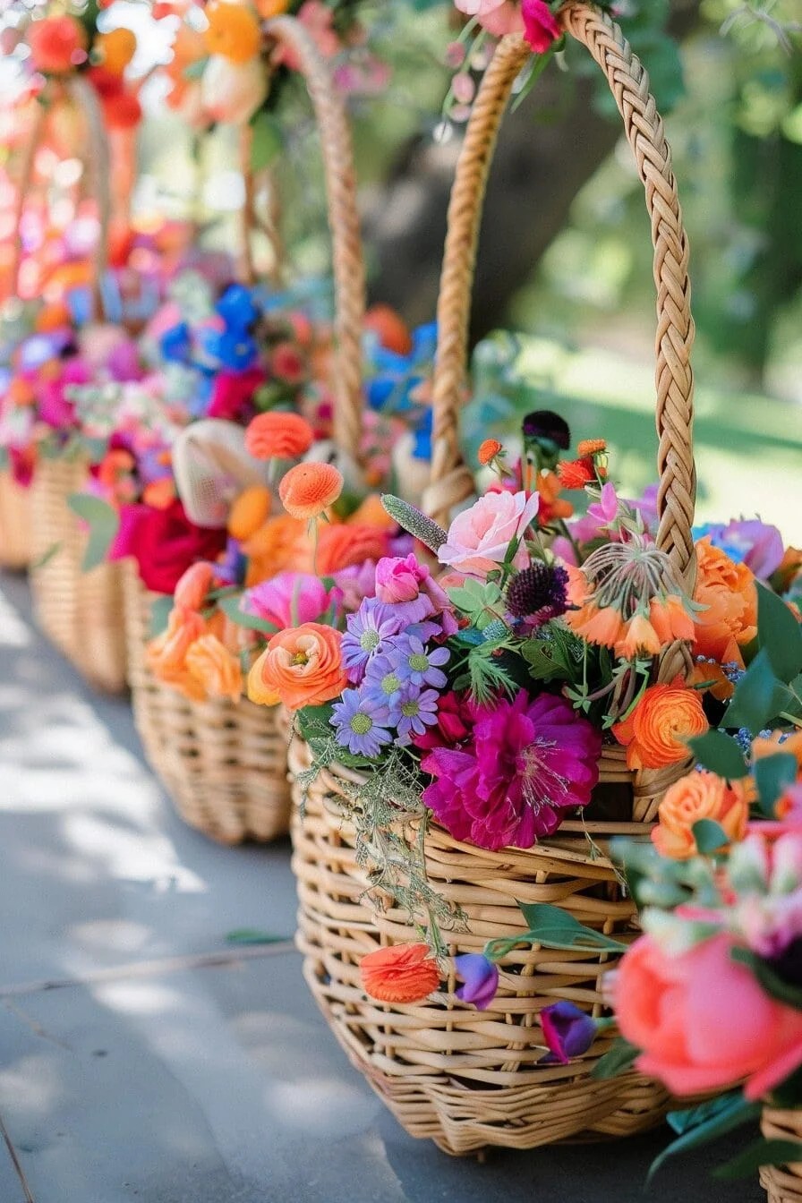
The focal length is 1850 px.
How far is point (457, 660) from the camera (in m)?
0.819
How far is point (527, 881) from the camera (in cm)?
79.1
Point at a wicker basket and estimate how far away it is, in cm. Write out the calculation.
Position in the image: (209, 746)
Edges: (124, 577), (270, 838)
Apparent size = √((270 - 124)² + (838 - 577)²) = 299 px
Real size ≈ 18.3 cm
Distance = focal length · real size / apparent size = 1850 · 18.3 / 299 = 113.2 cm
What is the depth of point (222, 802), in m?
1.145
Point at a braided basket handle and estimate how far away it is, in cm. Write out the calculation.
Position in the image: (337, 226)
Edges: (297, 21), (358, 457)
Apparent size = √((358 - 297)² + (457 - 21)²) = 440 px
Real size ≈ 24.5 cm
Distance = focal length · real size / apparent size = 1850 · 24.5 / 440 = 103.0 cm
